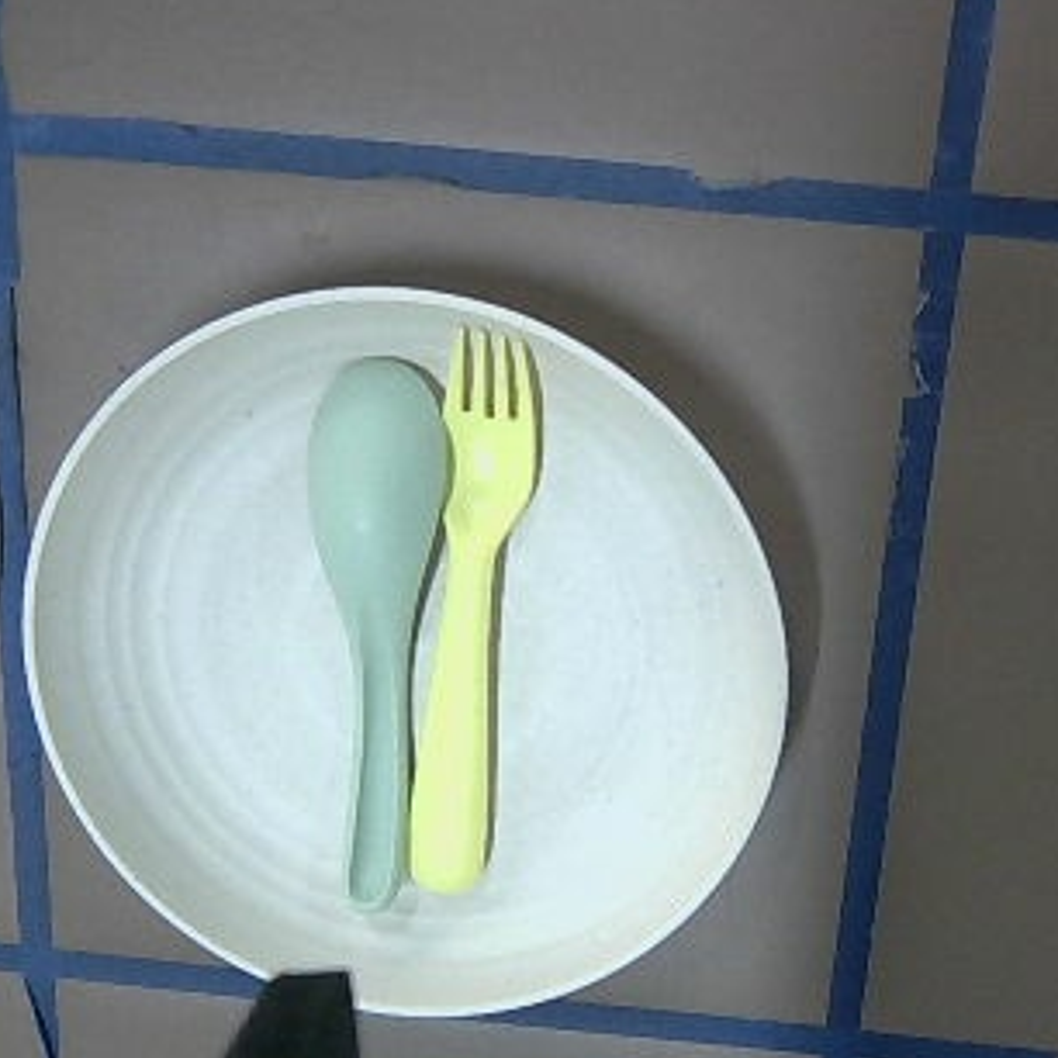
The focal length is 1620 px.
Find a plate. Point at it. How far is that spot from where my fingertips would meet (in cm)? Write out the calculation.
Where the fingertips would meet: pixel (839, 1005), depth ≈ 15.9 cm
Plate: pixel (209, 720), depth ≈ 44.9 cm
Forward = object depth − fingertip depth = 44.9 − 15.9 = 29.0 cm
Right of the fingertips ≈ -15.4 cm
Down from the fingertips ≈ -0.9 cm
Distance = √(forward² + right² + down²) = √(29.0² + (-15.4)² + (-0.9)²) = 32.8 cm
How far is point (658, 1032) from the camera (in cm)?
48.0
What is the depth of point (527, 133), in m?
0.402
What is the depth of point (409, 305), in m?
0.397
